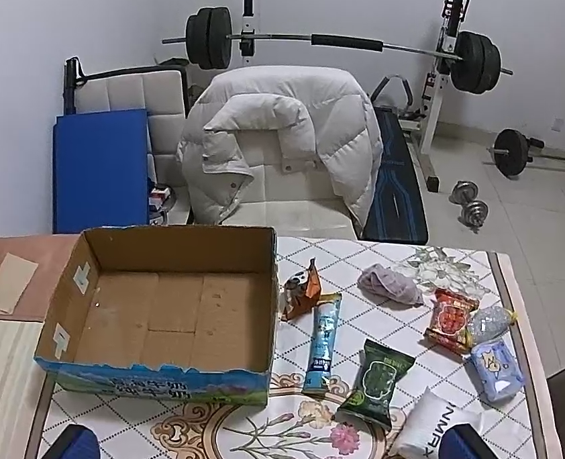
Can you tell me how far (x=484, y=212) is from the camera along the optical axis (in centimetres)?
175.3

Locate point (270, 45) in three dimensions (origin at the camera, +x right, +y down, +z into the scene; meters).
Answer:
(-0.056, -0.964, 1.992)

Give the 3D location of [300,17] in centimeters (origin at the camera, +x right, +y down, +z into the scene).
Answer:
(9.9, -109.1, 190.1)

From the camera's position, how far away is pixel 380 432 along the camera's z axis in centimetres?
49.9

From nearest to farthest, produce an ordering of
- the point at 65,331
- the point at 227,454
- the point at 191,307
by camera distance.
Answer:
the point at 227,454 < the point at 65,331 < the point at 191,307

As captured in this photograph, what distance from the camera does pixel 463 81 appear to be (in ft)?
5.737

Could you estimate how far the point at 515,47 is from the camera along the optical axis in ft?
6.224

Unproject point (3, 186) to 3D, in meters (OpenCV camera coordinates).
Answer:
(-0.679, -0.136, 0.844)

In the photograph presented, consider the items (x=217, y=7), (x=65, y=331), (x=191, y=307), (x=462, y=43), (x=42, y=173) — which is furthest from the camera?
(x=217, y=7)

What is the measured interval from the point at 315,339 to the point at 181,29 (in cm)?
188.8

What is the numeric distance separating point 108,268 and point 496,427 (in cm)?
68.4

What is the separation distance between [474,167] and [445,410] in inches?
79.51

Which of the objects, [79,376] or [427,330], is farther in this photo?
[427,330]

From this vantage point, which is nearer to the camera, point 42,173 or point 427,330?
point 427,330

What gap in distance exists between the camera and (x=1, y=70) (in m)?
0.778

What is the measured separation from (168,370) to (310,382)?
0.670 ft

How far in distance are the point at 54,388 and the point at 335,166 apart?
0.885 metres

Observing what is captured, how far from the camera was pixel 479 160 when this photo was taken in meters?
2.233

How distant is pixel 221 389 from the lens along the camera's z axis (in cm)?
48.2

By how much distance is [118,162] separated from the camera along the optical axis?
1.102m

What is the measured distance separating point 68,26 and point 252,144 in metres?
0.711

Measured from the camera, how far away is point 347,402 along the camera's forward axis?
0.507 metres

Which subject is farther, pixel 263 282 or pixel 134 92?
pixel 134 92
